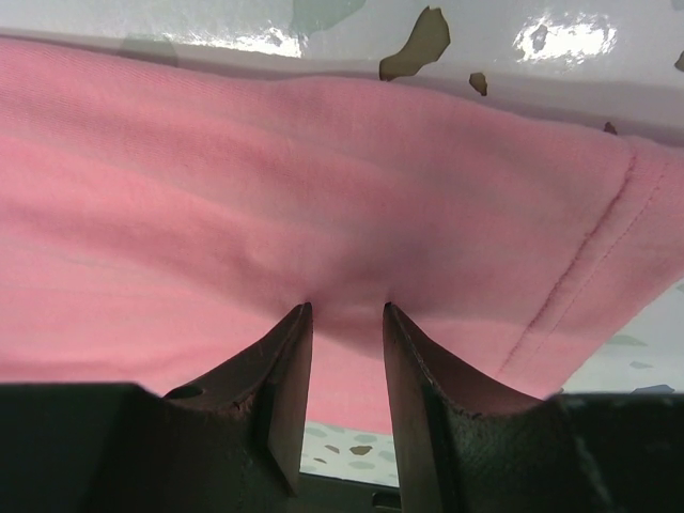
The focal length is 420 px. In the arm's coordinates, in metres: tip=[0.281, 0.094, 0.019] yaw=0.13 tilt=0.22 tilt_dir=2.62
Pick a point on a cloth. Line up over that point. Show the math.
Cloth: pixel (182, 205)
Spot straight below the gripper: (350, 299)
Gap right in the image ≈ -0.056 m
Gap up in the image ≈ 0.035 m
Image right, in the arm's axes = (cos(yaw), sin(yaw)) = (cos(0.13), sin(0.13)) = (0.992, 0.130)
Image up, in the arm's axes = (-sin(yaw), cos(yaw)) = (-0.130, 0.992)
Move = gap right * image right + gap up * image up = -0.056 * (0.992, 0.130) + 0.035 * (-0.130, 0.992) = (-0.060, 0.027) m
New position = tip + move = (0.281, 0.094) + (-0.060, 0.027) = (0.221, 0.121) m
Distance to move = sqrt((-0.060)^2 + 0.027^2) = 0.066 m
Lined up already (within 0.02 m)? 0.066 >= 0.02, so no
